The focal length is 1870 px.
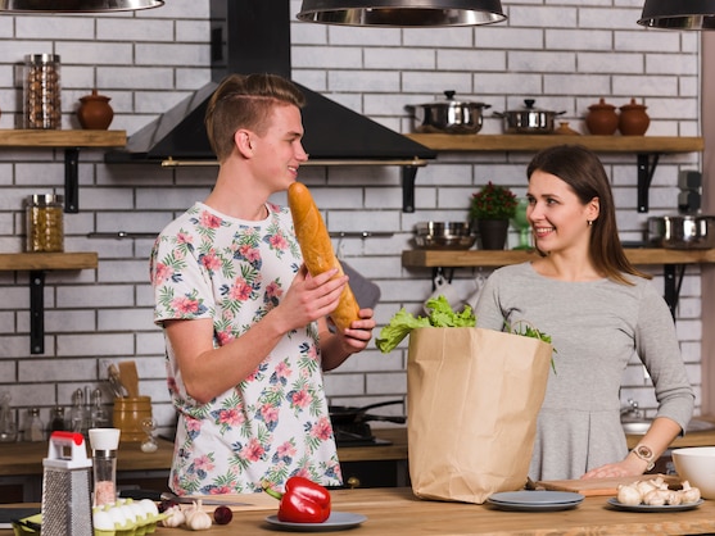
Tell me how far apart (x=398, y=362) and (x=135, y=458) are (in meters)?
1.64

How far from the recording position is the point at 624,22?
797 cm

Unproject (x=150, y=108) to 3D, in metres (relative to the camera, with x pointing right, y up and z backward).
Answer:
(-0.80, 0.62, -7.23)

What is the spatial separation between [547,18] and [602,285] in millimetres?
3015

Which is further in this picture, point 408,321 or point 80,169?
point 80,169

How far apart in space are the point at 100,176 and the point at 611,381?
282 centimetres

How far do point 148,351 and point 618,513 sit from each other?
146 inches

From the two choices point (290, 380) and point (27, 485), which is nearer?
point (290, 380)

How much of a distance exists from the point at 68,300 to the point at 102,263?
19cm

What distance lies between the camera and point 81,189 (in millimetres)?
7137

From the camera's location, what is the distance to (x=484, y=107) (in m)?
7.39

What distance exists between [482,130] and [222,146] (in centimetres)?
345

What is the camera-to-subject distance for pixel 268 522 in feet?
11.8

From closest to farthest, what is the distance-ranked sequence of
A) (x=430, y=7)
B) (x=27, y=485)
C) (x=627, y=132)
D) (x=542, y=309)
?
(x=430, y=7)
(x=542, y=309)
(x=27, y=485)
(x=627, y=132)

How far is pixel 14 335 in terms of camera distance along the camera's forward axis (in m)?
7.10

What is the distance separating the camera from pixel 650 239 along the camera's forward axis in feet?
26.3

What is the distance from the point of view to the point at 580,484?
4220 millimetres

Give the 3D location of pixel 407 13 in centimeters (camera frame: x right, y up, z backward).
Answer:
(12, 59, -432)

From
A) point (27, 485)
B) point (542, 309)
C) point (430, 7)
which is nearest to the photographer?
point (430, 7)

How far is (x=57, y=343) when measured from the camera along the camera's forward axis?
7143 millimetres

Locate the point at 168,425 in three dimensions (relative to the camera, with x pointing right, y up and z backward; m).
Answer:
(-0.73, -0.61, -7.28)

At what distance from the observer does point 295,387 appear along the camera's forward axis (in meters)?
4.35
